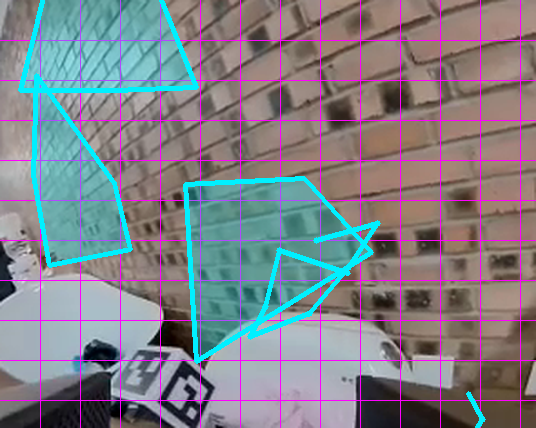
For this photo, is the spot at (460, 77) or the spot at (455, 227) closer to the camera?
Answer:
The spot at (460, 77).
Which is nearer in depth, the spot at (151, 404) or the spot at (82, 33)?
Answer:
The spot at (151, 404).
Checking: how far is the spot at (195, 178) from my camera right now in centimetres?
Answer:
Approximately 69.9 cm.
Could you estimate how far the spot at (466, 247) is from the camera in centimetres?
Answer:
Approximately 41.9 cm.
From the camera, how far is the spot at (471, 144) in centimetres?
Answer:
Approximately 37.5 cm.
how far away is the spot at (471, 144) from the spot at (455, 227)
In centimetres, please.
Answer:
Approximately 13.6 cm.
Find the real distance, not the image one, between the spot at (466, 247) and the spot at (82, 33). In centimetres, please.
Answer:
Approximately 124.2 cm.
